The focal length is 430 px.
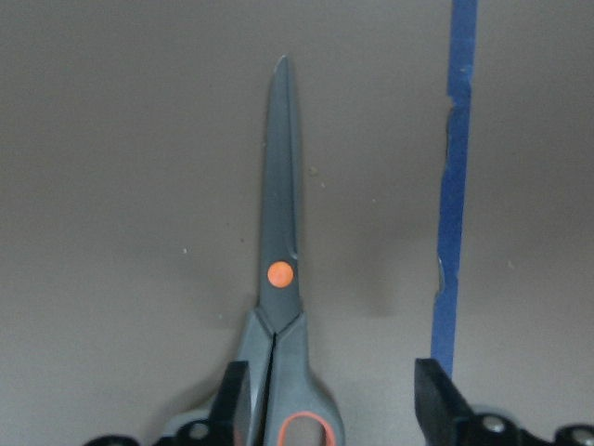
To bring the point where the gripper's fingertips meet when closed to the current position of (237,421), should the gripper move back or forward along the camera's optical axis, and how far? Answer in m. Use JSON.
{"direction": "back", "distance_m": 0.039}

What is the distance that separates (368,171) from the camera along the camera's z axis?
0.170 metres

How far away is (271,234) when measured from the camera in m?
0.166

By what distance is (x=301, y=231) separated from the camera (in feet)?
0.562

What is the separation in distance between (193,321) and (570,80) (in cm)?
17.9

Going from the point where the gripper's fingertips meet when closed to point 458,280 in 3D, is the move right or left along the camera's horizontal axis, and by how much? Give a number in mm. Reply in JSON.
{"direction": "right", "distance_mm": 54}

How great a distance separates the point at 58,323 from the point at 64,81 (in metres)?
0.093

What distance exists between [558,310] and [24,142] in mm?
224

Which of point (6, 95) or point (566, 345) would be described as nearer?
point (6, 95)

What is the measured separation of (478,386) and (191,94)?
0.553 feet

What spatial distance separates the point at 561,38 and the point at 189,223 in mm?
162

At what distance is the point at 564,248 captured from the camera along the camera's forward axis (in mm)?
179

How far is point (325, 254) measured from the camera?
173 millimetres

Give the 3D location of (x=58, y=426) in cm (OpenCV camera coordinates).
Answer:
(-9.8, 8.3, 17.6)

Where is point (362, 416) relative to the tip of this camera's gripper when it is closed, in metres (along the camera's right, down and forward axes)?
(0.015, 0.024, 0.023)

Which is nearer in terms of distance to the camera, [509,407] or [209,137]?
[209,137]

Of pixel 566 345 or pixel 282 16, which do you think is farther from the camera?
pixel 566 345

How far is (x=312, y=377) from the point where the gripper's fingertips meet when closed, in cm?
2.1

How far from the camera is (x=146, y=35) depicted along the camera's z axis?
158 millimetres

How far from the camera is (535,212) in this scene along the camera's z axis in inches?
6.95

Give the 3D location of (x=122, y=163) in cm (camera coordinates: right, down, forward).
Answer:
(-6.7, -2.3, 16.4)

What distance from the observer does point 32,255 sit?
0.544 ft

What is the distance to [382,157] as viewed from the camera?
0.557ft

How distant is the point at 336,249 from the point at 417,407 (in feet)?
0.210

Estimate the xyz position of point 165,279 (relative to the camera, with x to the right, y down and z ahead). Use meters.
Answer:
(-0.052, 0.021, 0.170)
